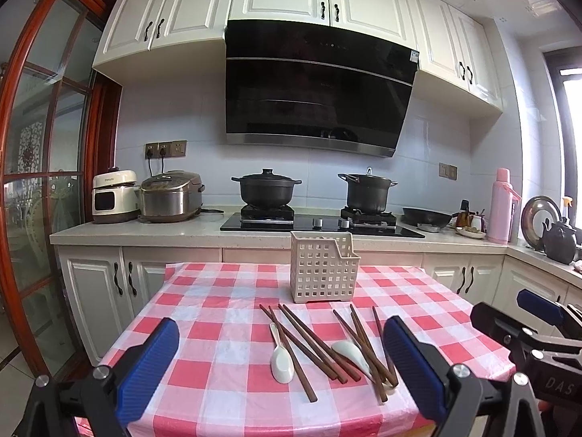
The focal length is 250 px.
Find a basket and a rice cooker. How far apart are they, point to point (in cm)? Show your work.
Basket: at (323, 258), depth ≈ 51.8 cm
Rice cooker: at (114, 200), depth ≈ 89.8 cm
Offset across the image ≈ 86.0 cm
Depth offset = 89.8 − 51.8 = 38.0 cm
Total distance = √(offset across the image² + depth offset²) = √(86.0² + 38.0²) = 94.0 cm
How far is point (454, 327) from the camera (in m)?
0.415
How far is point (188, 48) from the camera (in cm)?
79.4
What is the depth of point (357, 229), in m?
0.917
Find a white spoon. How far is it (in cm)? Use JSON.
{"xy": [281, 362], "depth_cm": 32.7}
